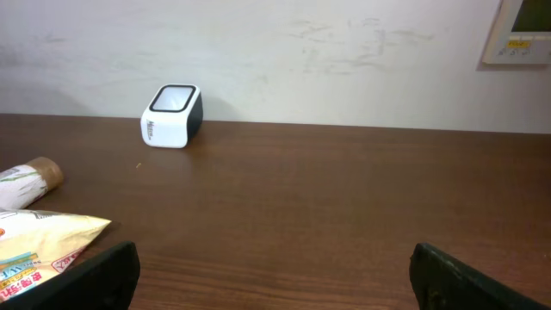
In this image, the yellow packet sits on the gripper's left.
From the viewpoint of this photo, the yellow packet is 260 mm away.
